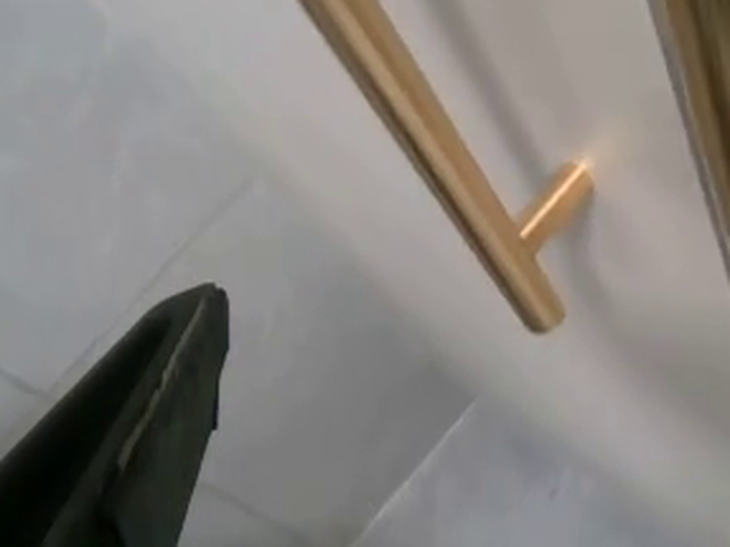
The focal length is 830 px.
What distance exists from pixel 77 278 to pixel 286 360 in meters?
0.173

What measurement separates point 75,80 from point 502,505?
0.543 m

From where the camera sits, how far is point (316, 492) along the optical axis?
749 millimetres

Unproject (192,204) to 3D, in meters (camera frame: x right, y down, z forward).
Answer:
(-0.108, -0.043, 0.562)

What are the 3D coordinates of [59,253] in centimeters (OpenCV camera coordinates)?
(-18.1, -1.1, 53.5)

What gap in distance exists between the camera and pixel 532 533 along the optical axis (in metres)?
0.768

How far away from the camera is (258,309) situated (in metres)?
0.624

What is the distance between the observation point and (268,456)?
69.8cm

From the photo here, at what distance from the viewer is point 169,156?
1.766 ft

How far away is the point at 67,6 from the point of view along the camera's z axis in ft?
1.557

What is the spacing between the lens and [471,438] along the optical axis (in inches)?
32.62

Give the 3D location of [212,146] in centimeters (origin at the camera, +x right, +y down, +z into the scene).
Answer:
(-9.3, -8.0, 55.0)

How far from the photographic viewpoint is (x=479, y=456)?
829 millimetres

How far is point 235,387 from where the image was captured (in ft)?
2.119
